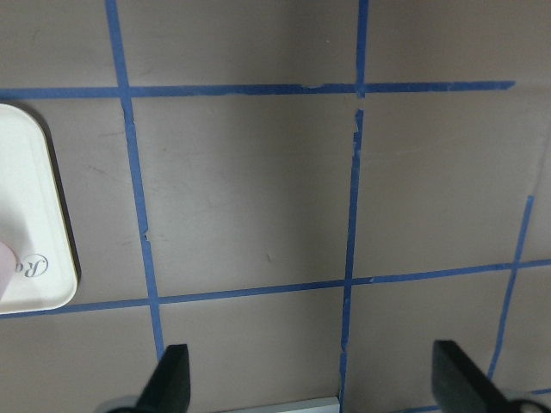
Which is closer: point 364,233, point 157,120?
point 157,120
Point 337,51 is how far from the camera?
40.8 cm
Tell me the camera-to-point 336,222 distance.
48.1 cm
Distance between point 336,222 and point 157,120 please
23.3 cm
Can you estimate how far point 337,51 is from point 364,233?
21.5 cm
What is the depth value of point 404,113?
44.5 cm
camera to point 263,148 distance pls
43.2 cm
